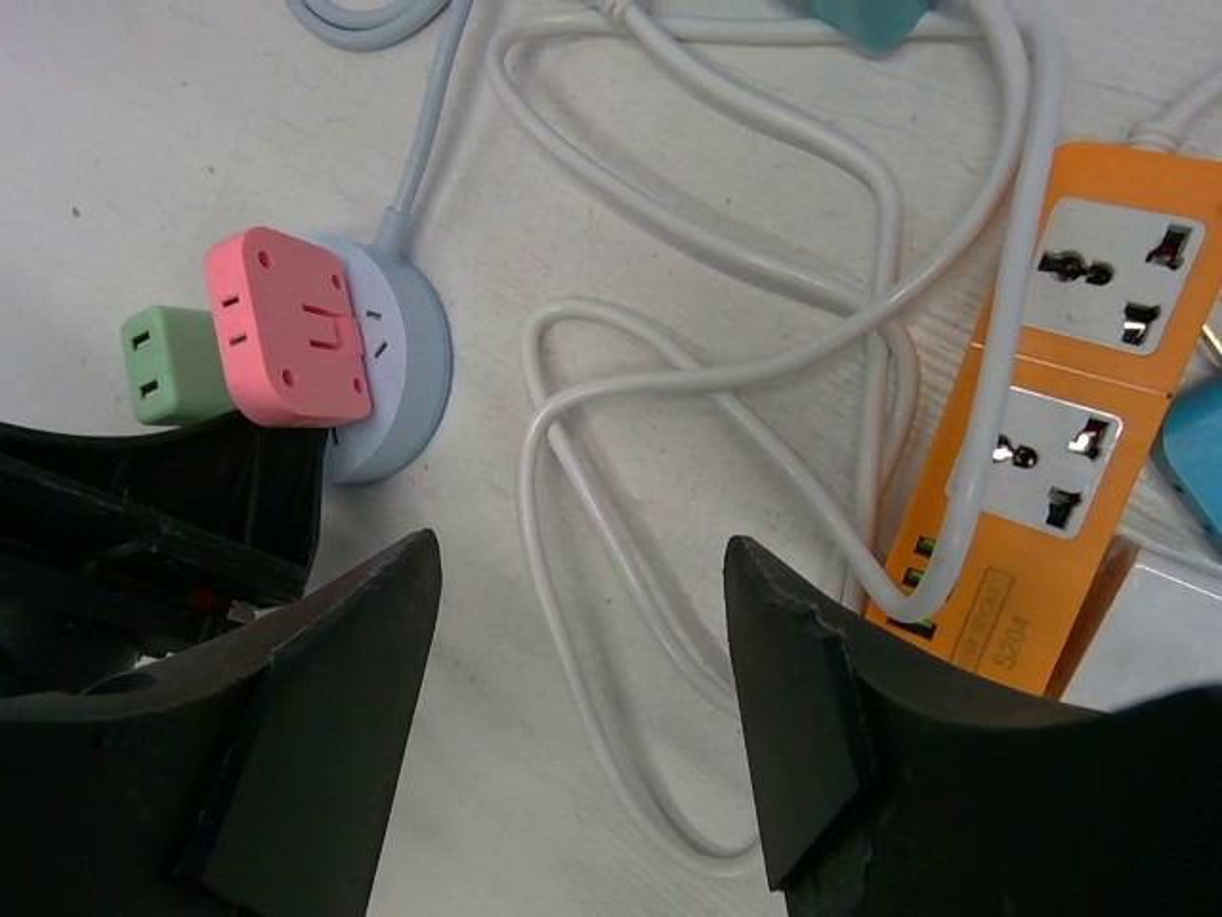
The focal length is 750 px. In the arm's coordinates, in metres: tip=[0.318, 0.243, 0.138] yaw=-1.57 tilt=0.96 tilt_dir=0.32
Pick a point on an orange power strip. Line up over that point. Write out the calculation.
Orange power strip: at (1127, 268)
Where the gripper would land: (737, 519)
Gap right in the picture ≈ 0.108 m
Gap up in the picture ≈ 0.068 m
Picture right, in the arm's axes = (cos(yaw), sin(yaw)) = (cos(-1.57), sin(-1.57)) = (0.001, -1.000)
Picture up, in the arm's axes = (-sin(yaw), cos(yaw)) = (1.000, 0.001)
Move = gap right × picture right + gap up × picture up = 0.108 × (0.001, -1.000) + 0.068 × (1.000, 0.001) = (0.068, -0.108) m
New position = tip + move = (0.318, 0.243) + (0.068, -0.108) = (0.386, 0.135) m
Distance to move = √(0.068² + (-0.108)²) = 0.128 m
Already lined up (within 0.02 m)? 0.128 ≥ 0.02, so no
